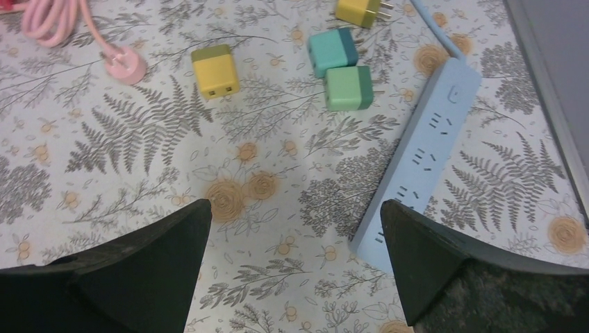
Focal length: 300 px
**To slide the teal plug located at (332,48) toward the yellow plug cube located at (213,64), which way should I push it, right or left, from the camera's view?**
left

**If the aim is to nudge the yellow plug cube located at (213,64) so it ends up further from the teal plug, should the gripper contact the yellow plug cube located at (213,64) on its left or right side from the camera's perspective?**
right

